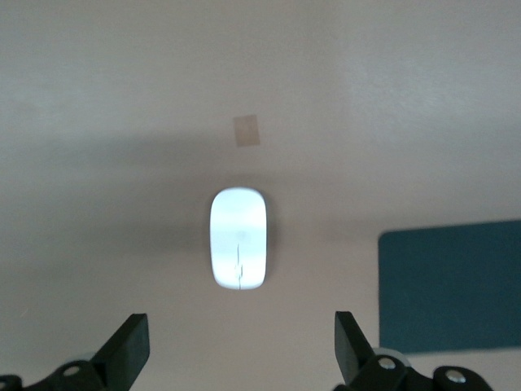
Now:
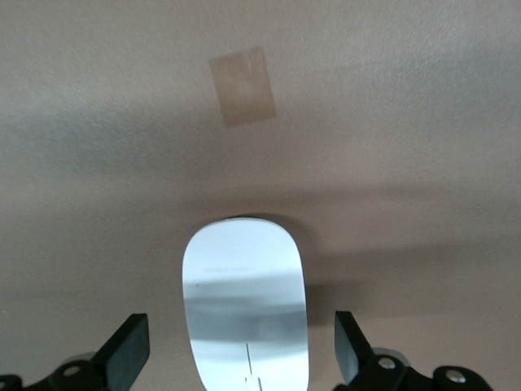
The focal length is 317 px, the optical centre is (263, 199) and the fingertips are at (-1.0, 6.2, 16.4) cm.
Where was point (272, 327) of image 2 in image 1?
[250, 239]
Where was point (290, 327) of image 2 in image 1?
[259, 241]
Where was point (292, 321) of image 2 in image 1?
[259, 239]
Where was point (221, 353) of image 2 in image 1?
[225, 249]
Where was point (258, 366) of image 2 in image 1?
[240, 262]
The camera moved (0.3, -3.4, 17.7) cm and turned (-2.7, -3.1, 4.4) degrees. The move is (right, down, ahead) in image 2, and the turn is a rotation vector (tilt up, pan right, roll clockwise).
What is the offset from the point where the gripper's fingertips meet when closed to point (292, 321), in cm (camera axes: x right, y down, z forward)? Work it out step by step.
Match in image 1: (259, 239)
Lens distortion: small
Corrected for the turn = (259, 239) rotated by (2.7, 3.1, -4.4) degrees = (279, 223)
Parallax in y = 223 − 321 = -98 px
Pixels from centre = 223 − 199 = 24 px
Depth = (focal length × move down − pixels from centre × move ahead) / parallax = (317 × (-3.4) − 24 × 17.7) / (-98) = (-1077.8 − 424.8) / (-98) = -1502.6 / (-98) = 15.3 cm
Right of the camera = (x − centre x) × depth / focal length = (292 − 263) × 15.3 / 317 = 1.4 cm
Down from the camera = (y − centre y) × depth / focal length = (321 − 199) × 15.3 / 317 = 5.9 cm
From the fingertips = (right, down, depth) − fingertips = (1.4, 5.9, 15.3) − (-1.0, 6.2, 16.4) = (2.4, -0.3, -1.1) cm
Would the fingertips close on that exact spot? maybe
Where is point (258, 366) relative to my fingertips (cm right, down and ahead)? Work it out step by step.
Match in image 1: (240, 262)
Lens distortion: small
Corrected for the turn = (240, 262) rotated by (2.7, 3.1, -4.4) degrees = (262, 247)
Parallax in y = 247 − 366 = -119 px
Pixels from centre = 247 − 199 = 48 px
Depth = (focal length × move down − pixels from centre × move ahead) / parallax = (317 × (-3.4) − 48 × 17.7) / (-119) = (-1077.8 − 849.6) / (-119) = -1927.4 / (-119) = 16.2 cm
Right of the camera ≈ -0.2 cm
Down from the camera ≈ 8.7 cm
From the fingertips = (right, down, depth) − fingertips = (-0.2, 8.7, 16.2) − (-1.0, 6.2, 16.4) = (0.8, 2.5, -0.2) cm
Would the fingertips close on that exact spot? no
